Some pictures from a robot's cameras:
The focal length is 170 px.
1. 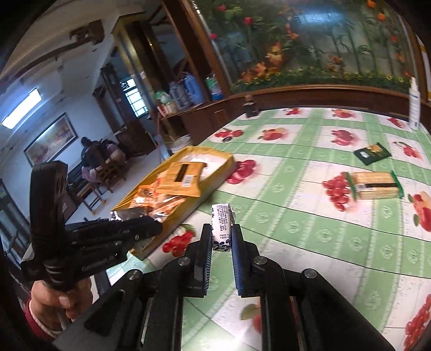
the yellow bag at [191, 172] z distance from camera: 12.1 inches
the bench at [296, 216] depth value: 8.8 inches
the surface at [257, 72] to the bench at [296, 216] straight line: 52.8 inches
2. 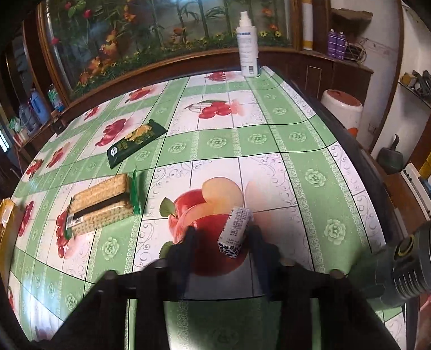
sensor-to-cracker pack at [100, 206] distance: 5.6 inches
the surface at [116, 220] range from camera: 5.9 inches
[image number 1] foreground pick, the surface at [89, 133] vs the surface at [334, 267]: the surface at [334, 267]
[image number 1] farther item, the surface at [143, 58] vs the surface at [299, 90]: the surface at [143, 58]
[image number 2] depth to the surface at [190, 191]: 6.3 inches
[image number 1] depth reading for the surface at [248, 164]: 14.8 inches
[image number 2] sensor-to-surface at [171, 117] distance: 10.5 inches
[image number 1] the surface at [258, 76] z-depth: 44.9 inches
